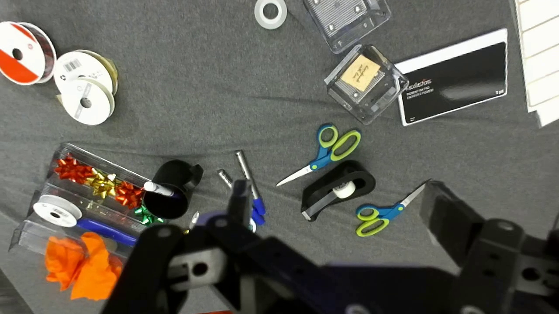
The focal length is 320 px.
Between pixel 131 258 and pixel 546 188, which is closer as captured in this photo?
pixel 131 258

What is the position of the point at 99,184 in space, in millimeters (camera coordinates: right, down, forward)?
(-370, 53, 659)

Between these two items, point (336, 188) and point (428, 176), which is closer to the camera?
point (336, 188)

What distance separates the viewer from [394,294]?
85 millimetres

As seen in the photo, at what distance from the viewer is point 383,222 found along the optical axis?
770 millimetres

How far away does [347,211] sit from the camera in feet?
2.459

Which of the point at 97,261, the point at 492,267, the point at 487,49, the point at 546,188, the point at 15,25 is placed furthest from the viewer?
the point at 546,188

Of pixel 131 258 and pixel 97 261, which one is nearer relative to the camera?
pixel 131 258

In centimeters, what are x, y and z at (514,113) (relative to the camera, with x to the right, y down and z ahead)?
(47.2, -9.1, 64.5)

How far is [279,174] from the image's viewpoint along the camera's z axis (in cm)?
68.8

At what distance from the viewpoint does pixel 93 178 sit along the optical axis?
0.653 m

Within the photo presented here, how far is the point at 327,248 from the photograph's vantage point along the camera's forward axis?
806 mm

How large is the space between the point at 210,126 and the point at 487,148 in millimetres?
582

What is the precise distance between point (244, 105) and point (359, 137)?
0.777 ft

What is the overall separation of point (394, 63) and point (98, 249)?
702 mm

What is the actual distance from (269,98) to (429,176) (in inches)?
15.70

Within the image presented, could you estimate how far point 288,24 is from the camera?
0.549m

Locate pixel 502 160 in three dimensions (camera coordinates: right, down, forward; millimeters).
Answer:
(487, 4, 699)

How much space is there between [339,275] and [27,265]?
3.270ft

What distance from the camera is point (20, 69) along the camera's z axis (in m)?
0.540

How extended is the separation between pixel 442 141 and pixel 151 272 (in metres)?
0.696

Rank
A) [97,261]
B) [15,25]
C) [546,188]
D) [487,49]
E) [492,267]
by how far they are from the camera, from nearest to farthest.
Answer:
1. [492,267]
2. [15,25]
3. [487,49]
4. [97,261]
5. [546,188]

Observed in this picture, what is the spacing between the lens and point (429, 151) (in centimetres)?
68.1
